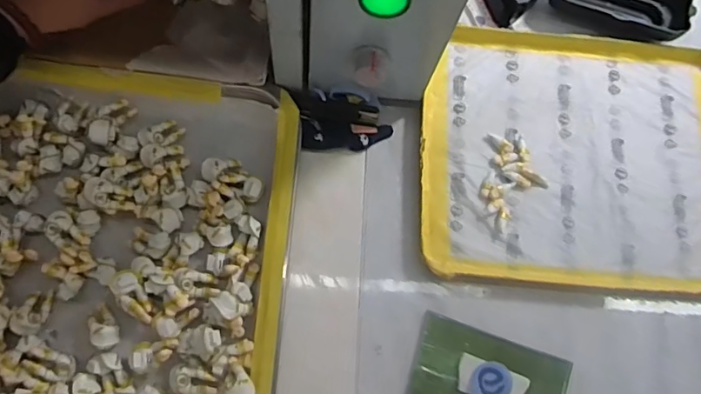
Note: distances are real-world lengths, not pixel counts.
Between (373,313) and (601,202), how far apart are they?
0.191 m

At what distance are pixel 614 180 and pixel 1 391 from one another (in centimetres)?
45.0

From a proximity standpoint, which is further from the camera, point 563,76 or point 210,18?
point 563,76

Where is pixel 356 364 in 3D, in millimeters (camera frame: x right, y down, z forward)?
(4, 116, 351)

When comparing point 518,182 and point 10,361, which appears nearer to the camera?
point 10,361

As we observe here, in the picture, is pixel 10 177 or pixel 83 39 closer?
pixel 10 177

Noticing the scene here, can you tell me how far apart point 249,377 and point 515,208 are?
0.742 ft

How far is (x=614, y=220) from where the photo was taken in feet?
1.283

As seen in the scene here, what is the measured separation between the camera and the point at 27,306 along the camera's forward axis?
32.8 centimetres

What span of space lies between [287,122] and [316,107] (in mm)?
32

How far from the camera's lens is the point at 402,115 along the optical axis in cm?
40.6

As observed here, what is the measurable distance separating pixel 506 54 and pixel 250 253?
0.844 feet

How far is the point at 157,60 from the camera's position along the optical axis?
375 millimetres

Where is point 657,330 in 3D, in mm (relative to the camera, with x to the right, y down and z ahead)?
(217, 95, 372)

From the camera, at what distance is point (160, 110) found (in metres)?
0.382

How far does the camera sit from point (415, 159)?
0.396 meters

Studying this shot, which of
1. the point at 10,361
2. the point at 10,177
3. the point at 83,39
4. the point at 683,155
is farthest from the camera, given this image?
the point at 683,155

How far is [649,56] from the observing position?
43.2 centimetres

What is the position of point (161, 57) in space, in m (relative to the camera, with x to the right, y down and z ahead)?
(-0.139, -0.102, 0.376)

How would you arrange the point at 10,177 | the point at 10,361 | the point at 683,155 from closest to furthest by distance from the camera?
the point at 10,361
the point at 10,177
the point at 683,155

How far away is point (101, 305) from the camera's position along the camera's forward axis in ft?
1.115

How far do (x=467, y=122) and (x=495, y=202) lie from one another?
67 mm

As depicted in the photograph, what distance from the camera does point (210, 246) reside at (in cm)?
35.6
